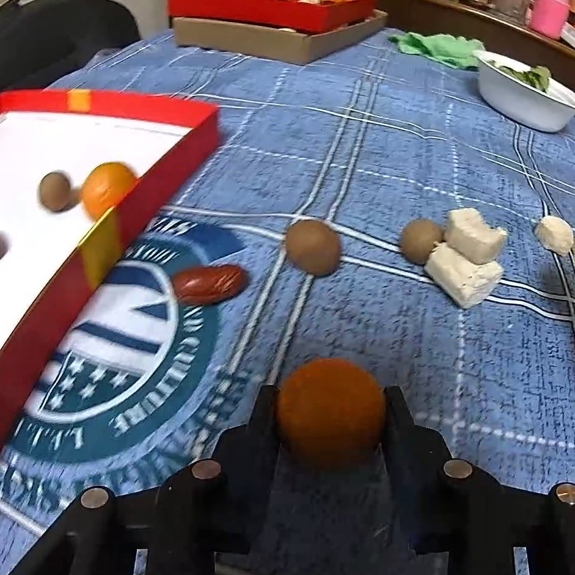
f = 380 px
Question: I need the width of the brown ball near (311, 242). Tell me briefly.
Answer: 0.9 in or so.

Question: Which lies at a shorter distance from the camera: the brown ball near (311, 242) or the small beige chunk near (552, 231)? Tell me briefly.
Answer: Looks like the brown ball.

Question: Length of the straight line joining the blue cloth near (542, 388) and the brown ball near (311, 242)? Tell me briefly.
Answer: roughly 4.8 in

